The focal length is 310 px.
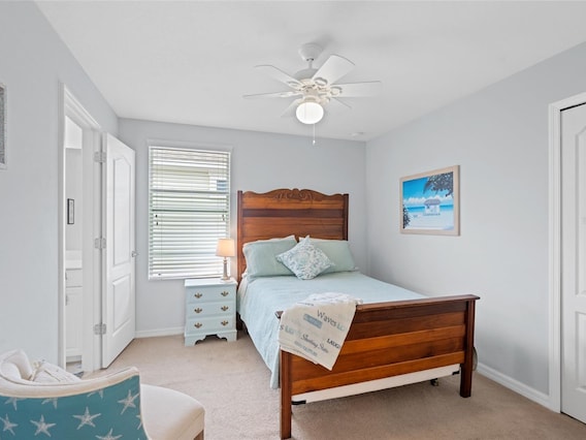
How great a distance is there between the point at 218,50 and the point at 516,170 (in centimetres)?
254

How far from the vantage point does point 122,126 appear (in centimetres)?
365

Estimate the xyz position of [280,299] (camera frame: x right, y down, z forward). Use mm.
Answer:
(-113, 684, 2702)

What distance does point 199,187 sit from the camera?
393cm

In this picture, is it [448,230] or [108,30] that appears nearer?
[108,30]

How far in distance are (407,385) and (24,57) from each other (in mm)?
3409

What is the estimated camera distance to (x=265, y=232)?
409 centimetres

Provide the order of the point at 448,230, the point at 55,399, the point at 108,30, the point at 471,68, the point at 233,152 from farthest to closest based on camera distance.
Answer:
the point at 233,152 → the point at 448,230 → the point at 471,68 → the point at 108,30 → the point at 55,399

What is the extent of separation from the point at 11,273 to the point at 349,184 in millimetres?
3898

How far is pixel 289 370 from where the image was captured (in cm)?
197

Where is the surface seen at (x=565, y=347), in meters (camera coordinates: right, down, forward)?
(1.96, 0.92, 2.27)

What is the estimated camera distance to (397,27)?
1.95 meters

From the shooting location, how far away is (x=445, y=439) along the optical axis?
198 cm

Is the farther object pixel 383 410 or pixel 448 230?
pixel 448 230

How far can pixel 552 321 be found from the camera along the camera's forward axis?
2329mm

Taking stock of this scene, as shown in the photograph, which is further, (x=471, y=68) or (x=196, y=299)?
(x=196, y=299)

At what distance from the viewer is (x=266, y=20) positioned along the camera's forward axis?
186 cm

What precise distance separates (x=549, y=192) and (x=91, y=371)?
4.11 metres

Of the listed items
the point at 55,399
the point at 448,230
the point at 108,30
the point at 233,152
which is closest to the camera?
the point at 55,399

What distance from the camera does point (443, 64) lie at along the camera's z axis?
2.43m

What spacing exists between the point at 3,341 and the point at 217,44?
80.2 inches

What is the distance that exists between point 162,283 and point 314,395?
248cm

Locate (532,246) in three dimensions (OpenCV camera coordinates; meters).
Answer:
(1.89, 0.21, 2.48)
